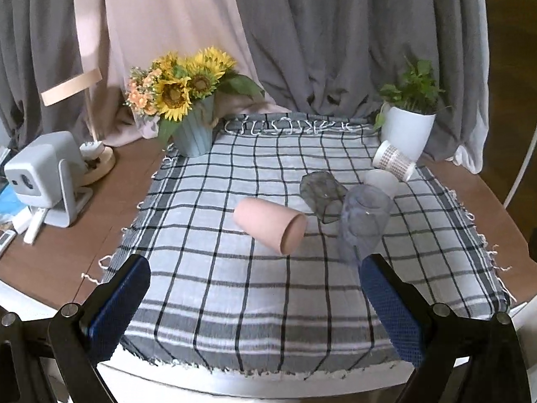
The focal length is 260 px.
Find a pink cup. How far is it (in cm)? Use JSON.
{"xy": [270, 226], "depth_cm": 38.0}
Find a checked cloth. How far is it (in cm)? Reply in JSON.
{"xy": [216, 292], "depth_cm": 35.2}
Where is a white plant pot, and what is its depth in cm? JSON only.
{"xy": [408, 128], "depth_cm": 51.5}
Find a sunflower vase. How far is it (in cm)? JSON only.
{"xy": [191, 133], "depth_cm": 62.2}
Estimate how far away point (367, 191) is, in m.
0.329
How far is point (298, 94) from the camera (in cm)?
69.7
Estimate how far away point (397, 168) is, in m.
0.521
